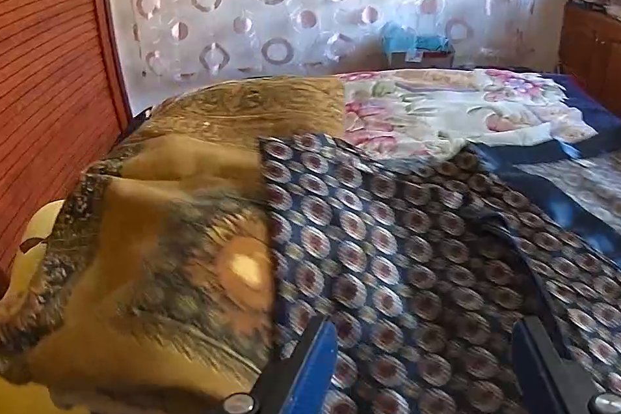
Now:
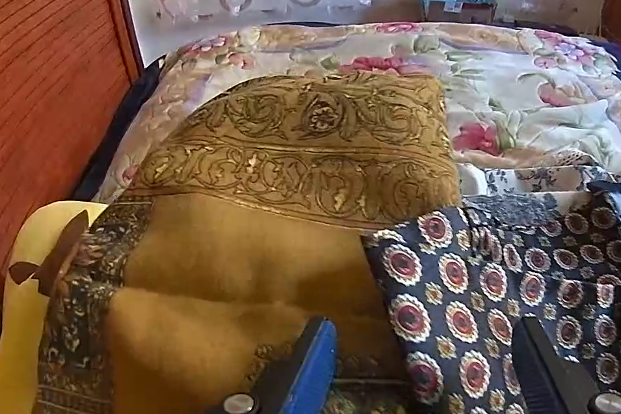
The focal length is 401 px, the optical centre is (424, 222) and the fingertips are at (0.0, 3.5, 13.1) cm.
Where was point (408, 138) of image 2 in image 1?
[304, 106]
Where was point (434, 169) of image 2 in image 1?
[319, 122]
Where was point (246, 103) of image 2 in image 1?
[206, 94]
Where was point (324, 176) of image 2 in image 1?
[249, 128]
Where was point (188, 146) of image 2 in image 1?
[167, 117]
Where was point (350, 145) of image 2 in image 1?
[267, 112]
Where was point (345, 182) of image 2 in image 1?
[261, 130]
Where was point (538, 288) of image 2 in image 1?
[386, 211]
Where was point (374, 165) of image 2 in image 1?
[280, 121]
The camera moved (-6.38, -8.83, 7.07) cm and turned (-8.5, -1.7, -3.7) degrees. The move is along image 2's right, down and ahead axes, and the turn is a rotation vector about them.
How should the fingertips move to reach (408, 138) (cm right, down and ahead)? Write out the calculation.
Match in image 1: (304, 106)
Lens distortion: too large to triangulate
Depth ≈ 19.3 cm
Right of the camera = (x - centre x) · depth / focal length = (408 - 424) · 19.3 / 401 = -0.8 cm
Down from the camera = (y - centre y) · depth / focal length = (138 - 222) · 19.3 / 401 = -4.0 cm
From the fingertips = (right, down, depth) - fingertips = (-0.8, -4.0, 19.3) - (0.0, 3.5, 13.1) = (-0.8, -7.5, 6.2) cm
Between the fingers? no
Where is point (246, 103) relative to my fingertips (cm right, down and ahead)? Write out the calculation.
Match in image 1: (206, 94)
Lens distortion: too large to triangulate
Depth ≈ 18.2 cm
Right of the camera ≈ -9.0 cm
Down from the camera ≈ -6.0 cm
From the fingertips = (right, down, depth) - fingertips = (-9.0, -6.0, 18.2) - (0.0, 3.5, 13.1) = (-9.0, -9.5, 5.1) cm
Between the fingers? no
